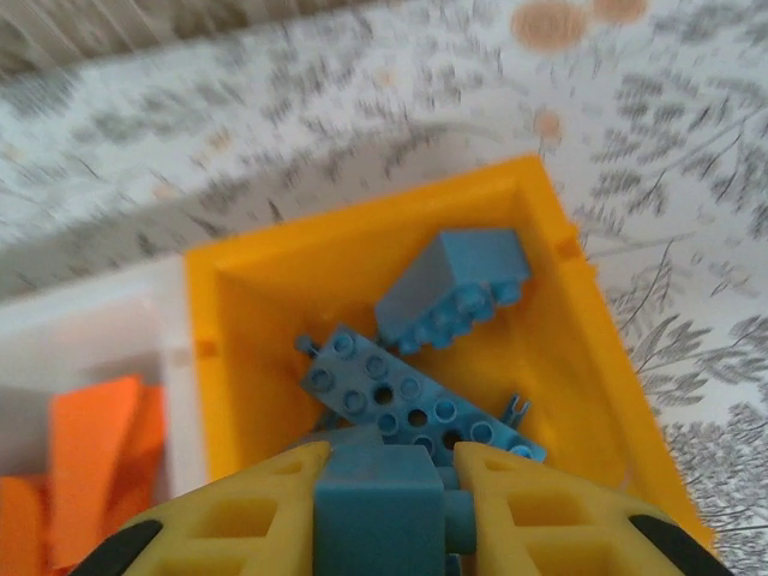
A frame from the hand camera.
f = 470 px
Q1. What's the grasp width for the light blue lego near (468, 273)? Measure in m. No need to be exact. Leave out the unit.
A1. 0.03

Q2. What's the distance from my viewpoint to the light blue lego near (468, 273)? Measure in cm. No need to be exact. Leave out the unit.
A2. 15

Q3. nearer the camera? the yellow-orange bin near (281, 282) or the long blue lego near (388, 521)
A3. long blue lego

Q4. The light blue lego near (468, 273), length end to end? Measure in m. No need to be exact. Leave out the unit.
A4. 0.06

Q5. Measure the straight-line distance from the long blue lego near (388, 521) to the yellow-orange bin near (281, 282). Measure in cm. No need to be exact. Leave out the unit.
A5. 11

